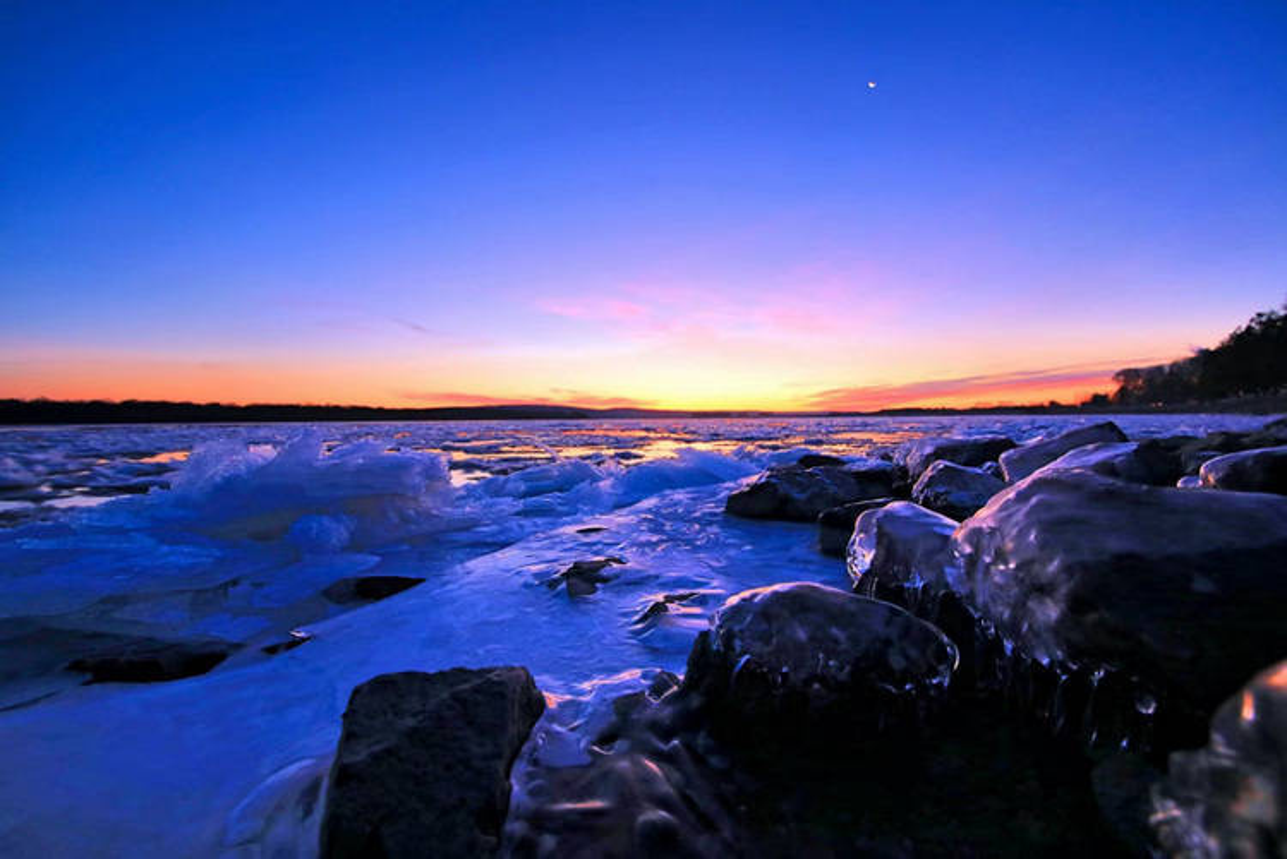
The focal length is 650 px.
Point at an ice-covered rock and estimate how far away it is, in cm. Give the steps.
Pixel: (815, 666)
Edges: (685, 676), (956, 659)
Span in pixels = √((956 - 685)² + (676 - 659)²) = 272 px
Physical span ≈ 50.0 cm
Depth = focal length × physical span / span in pixels = 650 × 50.0 / 272 = 119.5 cm
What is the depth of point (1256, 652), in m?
0.989
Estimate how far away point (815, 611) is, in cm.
124.7
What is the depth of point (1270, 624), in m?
0.994
